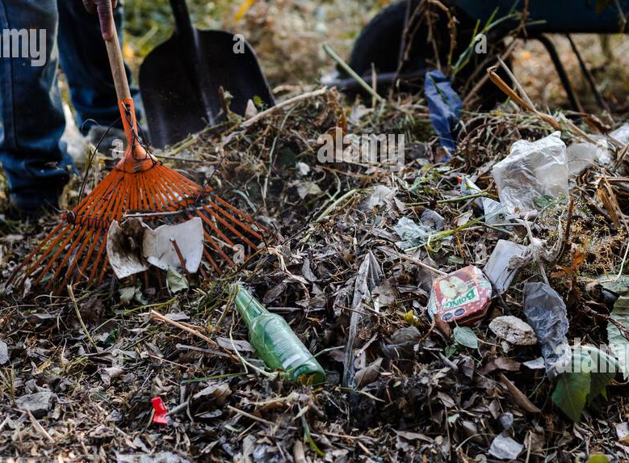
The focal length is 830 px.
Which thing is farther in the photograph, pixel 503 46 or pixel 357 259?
pixel 503 46

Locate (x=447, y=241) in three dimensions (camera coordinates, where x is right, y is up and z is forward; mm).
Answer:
(383, -28, 2364)

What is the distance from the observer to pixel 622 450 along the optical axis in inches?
77.5

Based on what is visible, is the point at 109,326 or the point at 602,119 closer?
the point at 109,326

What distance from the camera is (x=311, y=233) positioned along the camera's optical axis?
255 centimetres

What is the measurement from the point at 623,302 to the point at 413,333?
22.3 inches

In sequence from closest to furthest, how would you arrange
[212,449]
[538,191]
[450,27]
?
[212,449] < [538,191] < [450,27]

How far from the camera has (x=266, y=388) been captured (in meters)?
2.10

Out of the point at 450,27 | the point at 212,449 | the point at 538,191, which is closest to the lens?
the point at 212,449

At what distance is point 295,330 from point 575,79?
8.12 ft

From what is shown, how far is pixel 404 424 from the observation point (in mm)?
2021

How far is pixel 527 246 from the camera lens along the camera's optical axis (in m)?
2.23

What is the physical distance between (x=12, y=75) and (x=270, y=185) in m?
0.93

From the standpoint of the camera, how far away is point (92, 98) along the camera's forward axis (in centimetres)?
330

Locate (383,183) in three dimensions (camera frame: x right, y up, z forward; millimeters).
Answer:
(227, 156, 2684)

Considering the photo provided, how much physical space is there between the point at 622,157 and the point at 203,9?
113 inches

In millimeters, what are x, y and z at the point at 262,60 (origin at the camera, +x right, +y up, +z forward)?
(-262, 857, 4122)

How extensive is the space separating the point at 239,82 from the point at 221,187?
606mm

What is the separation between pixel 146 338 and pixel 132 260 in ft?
0.81

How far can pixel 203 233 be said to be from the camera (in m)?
2.54

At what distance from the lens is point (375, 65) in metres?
3.58

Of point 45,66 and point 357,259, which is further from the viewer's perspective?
point 45,66

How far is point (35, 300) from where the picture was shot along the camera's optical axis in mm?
2602
